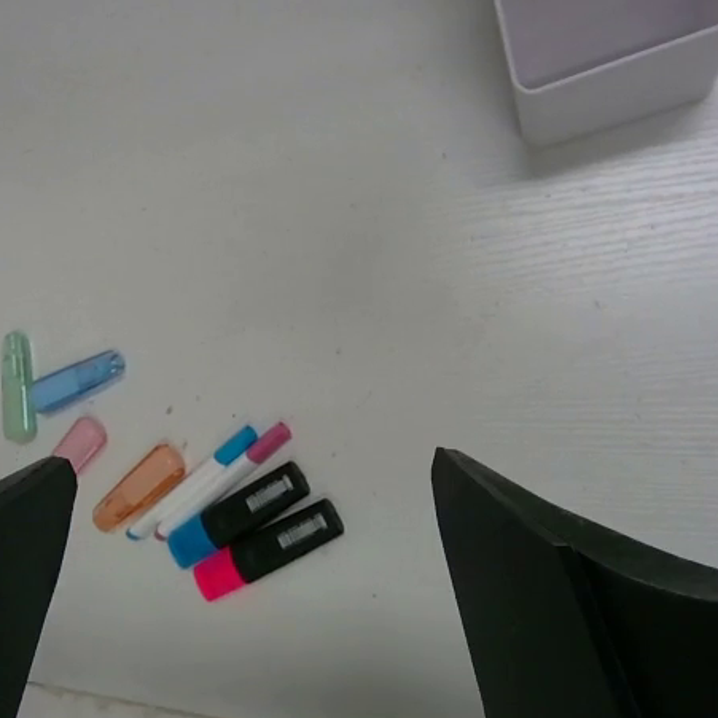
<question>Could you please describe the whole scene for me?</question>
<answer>A dark two-fingered gripper is held over a pale surface with faint streaks and specks. At the left and lower left are several marker-like items in black, white, blue and pink, along with translucent green, blue, pink and orange pieces. Part of a white open box is visible in the top right corner.</answer>
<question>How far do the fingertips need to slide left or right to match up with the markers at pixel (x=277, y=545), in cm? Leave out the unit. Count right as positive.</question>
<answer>+0.8</answer>
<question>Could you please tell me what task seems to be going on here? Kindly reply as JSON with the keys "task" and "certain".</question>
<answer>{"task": "possibly picking up the pens and other small items to sort them or put them in the box", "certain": false}</answer>
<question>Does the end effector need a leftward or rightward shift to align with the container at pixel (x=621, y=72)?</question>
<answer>right</answer>
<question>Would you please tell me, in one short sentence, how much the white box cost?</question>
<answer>I can't tell the box's price from a photo.</answer>
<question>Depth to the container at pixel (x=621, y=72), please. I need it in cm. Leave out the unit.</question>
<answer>27.2</answer>
